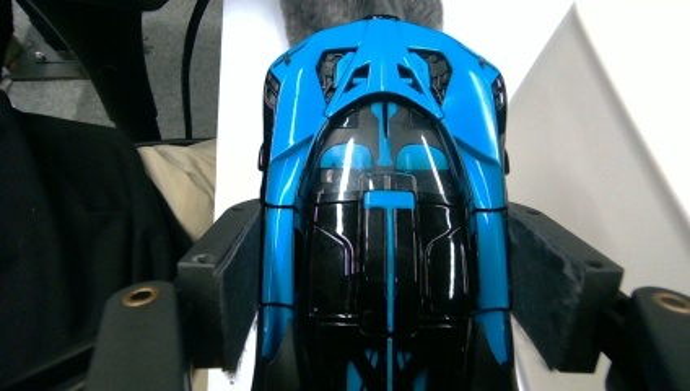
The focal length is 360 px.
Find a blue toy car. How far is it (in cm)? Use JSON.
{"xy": [384, 162], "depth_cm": 8.2}
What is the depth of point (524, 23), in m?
0.373
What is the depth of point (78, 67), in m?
1.145
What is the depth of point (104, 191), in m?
0.312
